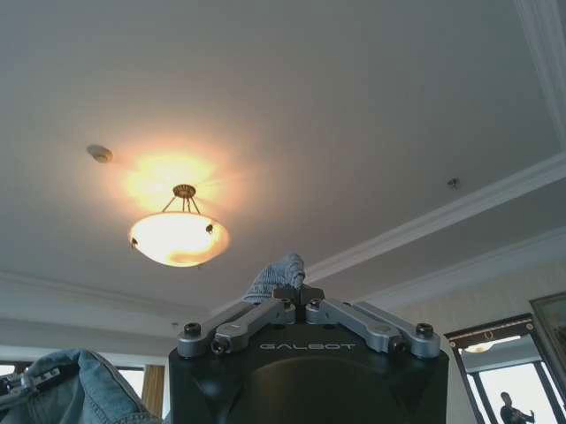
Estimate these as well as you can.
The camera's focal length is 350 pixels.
**Question:** Compared to point column 188, row 90, how much farther from the lens is point column 512, row 331? A rough figure will do.
**Answer:** Around 1.3 m

**Question:** Tell me if point column 512, row 25 is beyond 3 m from the camera.
**Answer:** No

**Question:** How much distance lies between point column 216, row 87 and point column 529, row 283, point to point? A rough figure will do.
**Answer:** Around 3.0 m

**Question:** Range to point column 155, row 44? A rough figure will do.
**Answer:** Around 1.3 m

**Question:** Which one's further back, point column 216, row 87 or point column 529, row 283?
**Answer:** Point column 529, row 283

